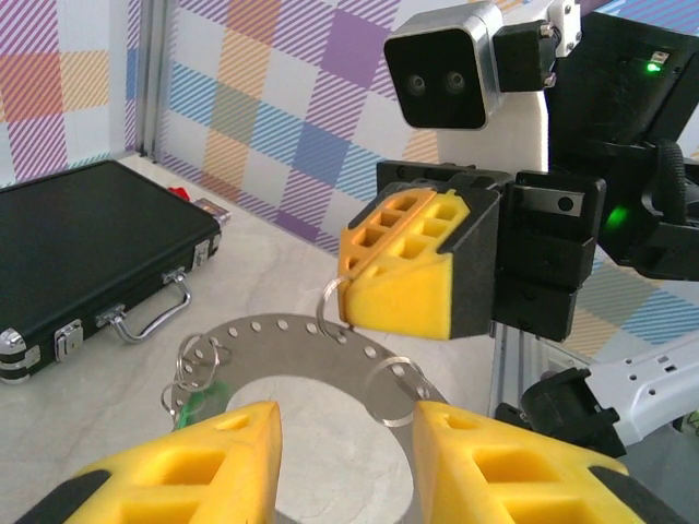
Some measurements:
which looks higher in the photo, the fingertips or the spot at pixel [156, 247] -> the spot at pixel [156, 247]
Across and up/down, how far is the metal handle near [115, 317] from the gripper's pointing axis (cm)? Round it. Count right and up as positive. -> -24, -17
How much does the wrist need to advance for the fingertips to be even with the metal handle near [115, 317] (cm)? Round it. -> 31
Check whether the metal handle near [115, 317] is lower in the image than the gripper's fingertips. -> no
